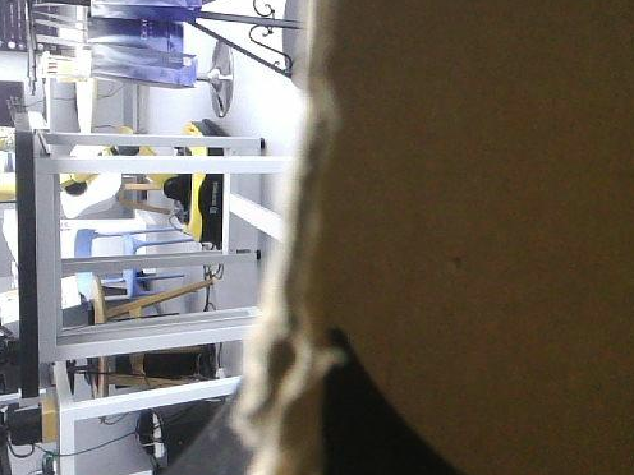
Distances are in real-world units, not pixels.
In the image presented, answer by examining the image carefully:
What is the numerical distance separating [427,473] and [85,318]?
367.9 cm

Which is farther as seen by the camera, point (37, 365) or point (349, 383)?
point (37, 365)

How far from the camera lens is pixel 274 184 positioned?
3022 mm

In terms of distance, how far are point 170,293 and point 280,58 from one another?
5.287 feet

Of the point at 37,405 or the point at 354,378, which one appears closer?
the point at 354,378

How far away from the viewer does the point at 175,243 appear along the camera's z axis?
4.001 metres

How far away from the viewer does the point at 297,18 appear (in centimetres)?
257.8

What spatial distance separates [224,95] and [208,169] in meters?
1.591

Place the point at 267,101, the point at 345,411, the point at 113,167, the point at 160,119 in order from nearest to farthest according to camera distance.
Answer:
the point at 345,411 < the point at 113,167 < the point at 267,101 < the point at 160,119

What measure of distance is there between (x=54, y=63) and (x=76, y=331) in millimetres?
1268

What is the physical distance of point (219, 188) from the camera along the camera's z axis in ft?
11.368

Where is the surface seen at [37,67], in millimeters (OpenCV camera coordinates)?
(-1160, -710, 2584)

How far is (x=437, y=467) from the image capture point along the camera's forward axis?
75 millimetres

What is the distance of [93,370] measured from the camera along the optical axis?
3.447m

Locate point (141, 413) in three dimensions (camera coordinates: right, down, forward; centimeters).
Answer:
(-68.4, 68.4, 248.6)

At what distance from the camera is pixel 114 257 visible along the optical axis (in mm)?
3368

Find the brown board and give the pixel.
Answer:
[508,190]

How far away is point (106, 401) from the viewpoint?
2.069 metres
